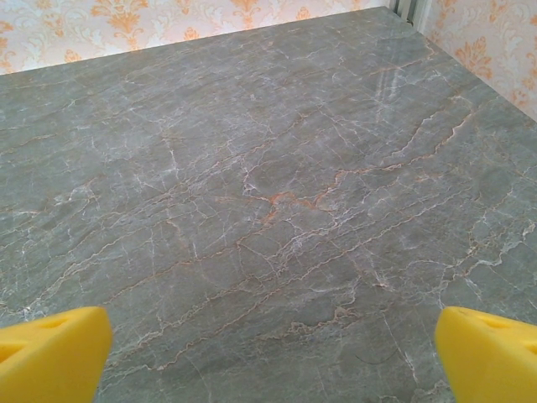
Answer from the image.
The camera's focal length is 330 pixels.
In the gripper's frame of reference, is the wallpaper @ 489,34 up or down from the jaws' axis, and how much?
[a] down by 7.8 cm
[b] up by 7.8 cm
[b] up by 7.8 cm
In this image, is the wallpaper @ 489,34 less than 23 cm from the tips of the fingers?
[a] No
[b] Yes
[a] No
